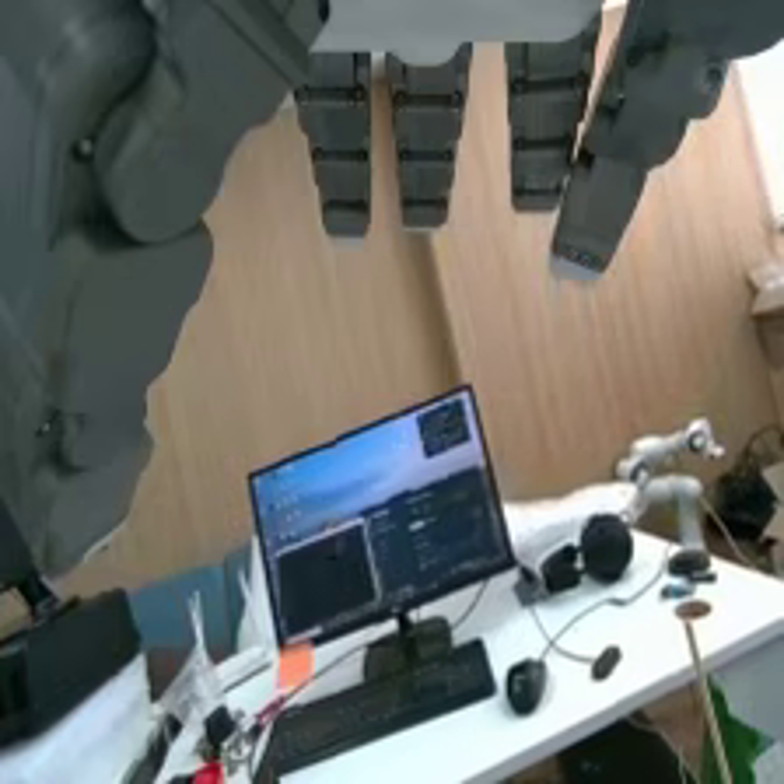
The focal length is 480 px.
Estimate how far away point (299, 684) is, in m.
1.104
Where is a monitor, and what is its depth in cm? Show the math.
Position in the image: (376, 516)
Edges: (265, 568), (491, 474)
Span in the image = sqrt((491 - 265)**2 + (568 - 474)**2) = 245 px
Real span ~ 53.1 cm
Distance from the camera = focal length * real span / span in the image = 480 * 53.1 / 245 = 104.0 cm
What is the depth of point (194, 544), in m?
2.676
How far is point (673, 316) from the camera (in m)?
2.908
